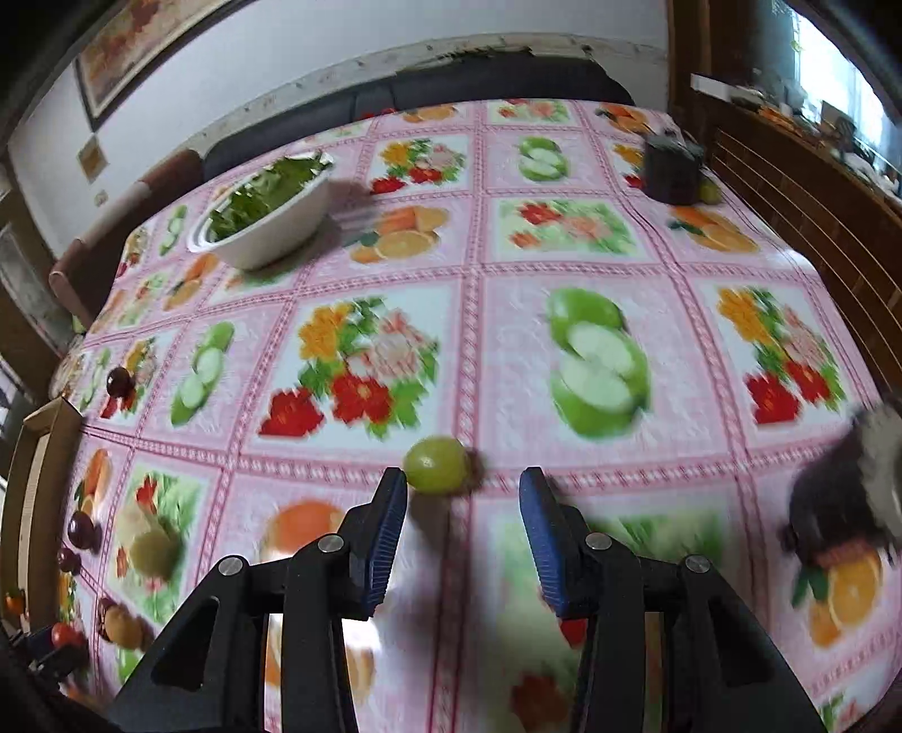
> Which side of the image should the dark box at x=671, y=169 move toward to become horizontally centred?
left
> Answer farther or closer: relative to the camera, which way must the dark box at x=671, y=169 move to reach the green grape?
closer
> Which side of the image would the green grape move toward on its way to the dark box at x=671, y=169, the left or the right?
right
> Quick check: is the green grape narrow enough for fingers that open to 0.052 metres? Yes or no?
yes
> Down or up in the picture: which way must the dark box at x=671, y=169 go to end up at the green grape?
down
